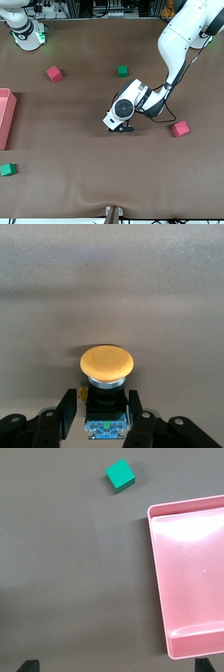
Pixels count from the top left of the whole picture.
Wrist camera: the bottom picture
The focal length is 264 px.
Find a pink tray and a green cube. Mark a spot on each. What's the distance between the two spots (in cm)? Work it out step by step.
Pink tray: pixel (205, 576), depth ≈ 62.9 cm
Green cube: pixel (120, 474), depth ≈ 57.5 cm
Gap in the image plane ≈ 30.1 cm
Depth gap = 62.9 - 57.5 = 5.4 cm
Straight-line distance = √(gap in the image plane² + depth gap²) = √(30.1² + 5.4²) = 30.6 cm
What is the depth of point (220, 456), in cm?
61.1
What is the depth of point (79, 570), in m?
0.635
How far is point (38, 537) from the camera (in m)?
0.631
